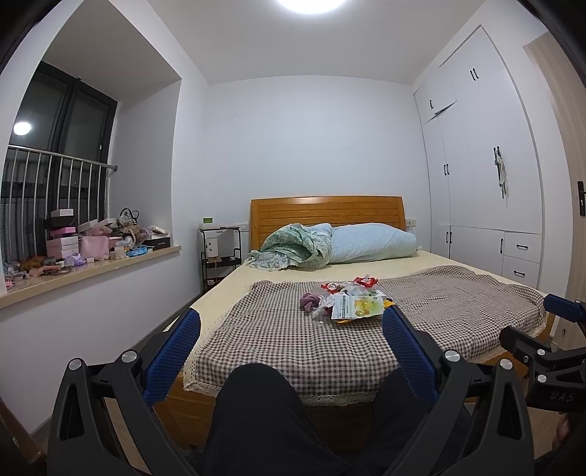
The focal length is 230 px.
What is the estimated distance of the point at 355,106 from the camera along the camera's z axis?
2.378 meters

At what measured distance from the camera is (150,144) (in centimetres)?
170.3

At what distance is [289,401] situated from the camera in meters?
0.323

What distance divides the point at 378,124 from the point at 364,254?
179.6 cm

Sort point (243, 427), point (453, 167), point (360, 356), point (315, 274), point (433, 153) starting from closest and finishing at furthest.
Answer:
point (243, 427), point (360, 356), point (315, 274), point (453, 167), point (433, 153)

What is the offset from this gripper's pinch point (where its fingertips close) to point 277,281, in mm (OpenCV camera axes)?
(-74, 162, 1180)

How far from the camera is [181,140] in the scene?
1.852 m

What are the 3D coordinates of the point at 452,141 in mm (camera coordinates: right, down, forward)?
(1741, -1128, 1762)

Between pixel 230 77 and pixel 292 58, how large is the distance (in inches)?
32.88

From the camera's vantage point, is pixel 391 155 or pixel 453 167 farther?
pixel 391 155

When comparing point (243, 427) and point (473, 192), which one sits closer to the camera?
point (243, 427)

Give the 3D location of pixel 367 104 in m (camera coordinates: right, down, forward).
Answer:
(1.001, -1.841, 2.369)

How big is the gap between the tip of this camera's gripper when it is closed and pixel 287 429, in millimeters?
263

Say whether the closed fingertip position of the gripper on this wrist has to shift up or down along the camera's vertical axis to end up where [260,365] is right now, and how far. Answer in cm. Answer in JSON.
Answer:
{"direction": "down", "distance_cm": 20.3}

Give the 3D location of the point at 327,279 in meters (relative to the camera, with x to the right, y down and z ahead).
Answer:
(0.221, 0.188, 1.329)

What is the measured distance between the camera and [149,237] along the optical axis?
5.051 feet

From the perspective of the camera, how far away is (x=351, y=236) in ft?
6.089

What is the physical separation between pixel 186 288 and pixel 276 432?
6.506ft

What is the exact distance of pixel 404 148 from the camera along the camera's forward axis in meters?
2.416

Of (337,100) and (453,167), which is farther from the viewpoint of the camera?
(337,100)

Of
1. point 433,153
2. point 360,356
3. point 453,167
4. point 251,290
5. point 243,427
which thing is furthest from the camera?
point 433,153

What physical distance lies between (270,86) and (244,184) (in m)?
1.379

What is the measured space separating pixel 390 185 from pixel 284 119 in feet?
4.956

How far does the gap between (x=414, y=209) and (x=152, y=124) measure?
308.6cm

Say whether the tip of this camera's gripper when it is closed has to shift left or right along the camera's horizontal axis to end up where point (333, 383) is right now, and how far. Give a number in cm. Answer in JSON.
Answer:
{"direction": "right", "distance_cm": 10.4}

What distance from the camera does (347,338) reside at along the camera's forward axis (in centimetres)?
59.7

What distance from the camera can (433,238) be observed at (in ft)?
8.091
